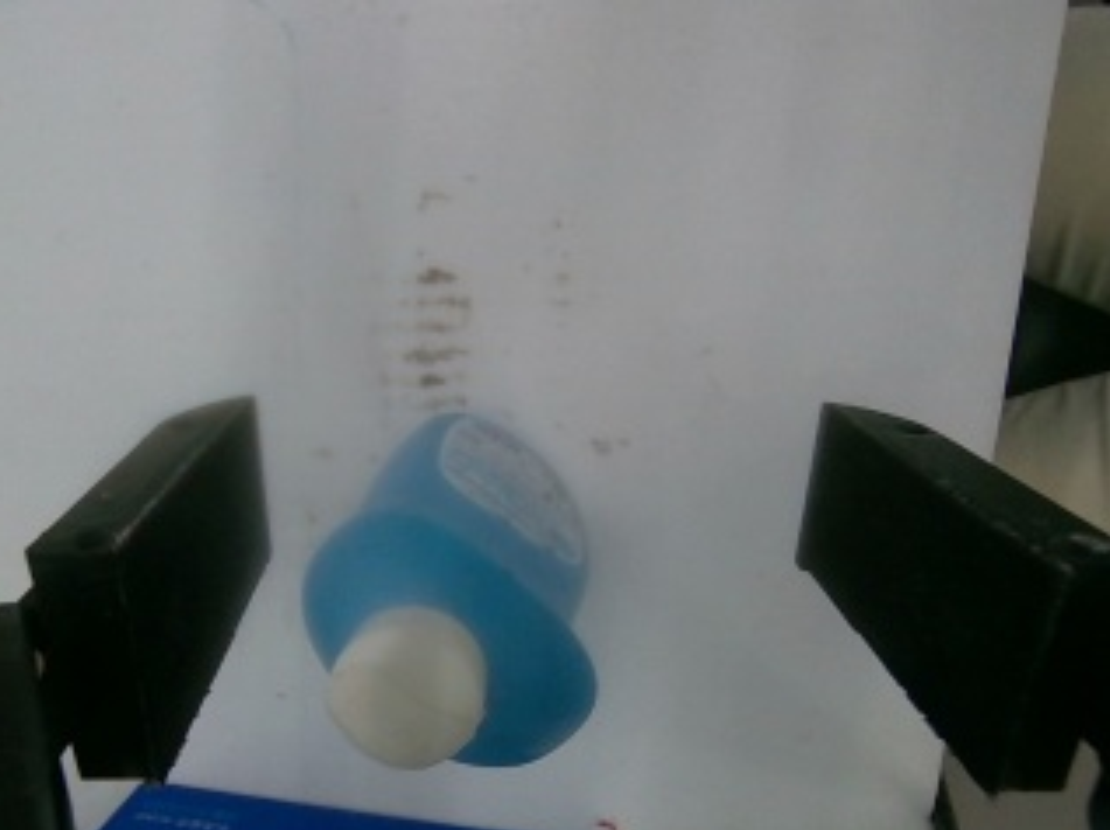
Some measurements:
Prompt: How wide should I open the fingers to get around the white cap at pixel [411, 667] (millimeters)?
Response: 32 millimeters

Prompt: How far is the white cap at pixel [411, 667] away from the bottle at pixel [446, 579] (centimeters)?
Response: 2.9 centimeters

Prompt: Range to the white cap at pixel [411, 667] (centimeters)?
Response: 15.3 centimeters

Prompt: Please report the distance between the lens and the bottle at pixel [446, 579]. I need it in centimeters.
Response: 17.8 centimeters

